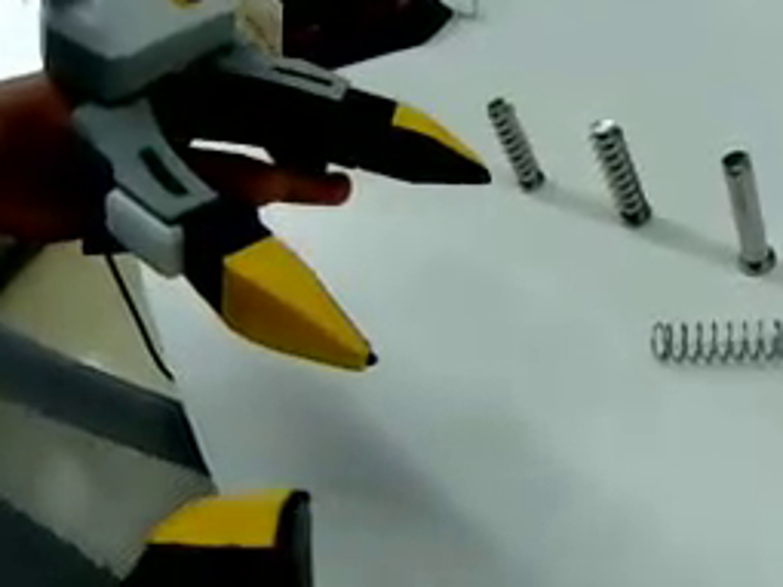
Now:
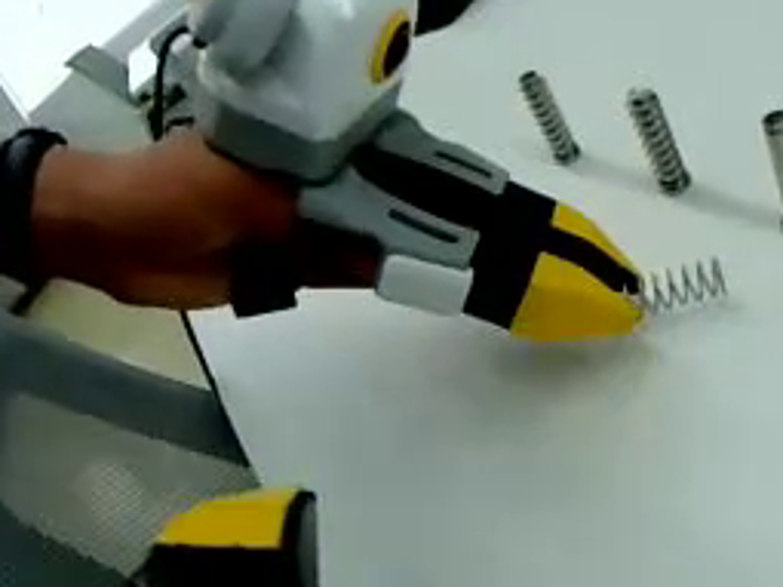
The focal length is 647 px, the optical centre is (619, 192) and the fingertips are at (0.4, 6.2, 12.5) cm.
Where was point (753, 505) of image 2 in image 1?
[712, 532]
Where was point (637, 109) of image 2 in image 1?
[601, 142]
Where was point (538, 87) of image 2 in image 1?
[506, 115]
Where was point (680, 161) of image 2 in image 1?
[641, 195]
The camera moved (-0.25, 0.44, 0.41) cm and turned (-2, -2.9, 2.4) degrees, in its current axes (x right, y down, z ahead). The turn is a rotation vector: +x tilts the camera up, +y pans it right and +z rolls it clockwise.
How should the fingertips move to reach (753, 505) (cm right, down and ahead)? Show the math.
Match in image 1: (712, 532)
Lens distortion: too large to triangulate
Depth by eye ~ 18.8 cm
Right of the camera ~ 4.3 cm
Down from the camera ~ 10.1 cm
Offset = (right, down, depth) - fingertips = (4.3, 10.1, 18.8) - (0.4, 6.2, 12.5) = (3.9, 3.9, 6.3) cm
If I closed now, would that point be between the fingertips? no
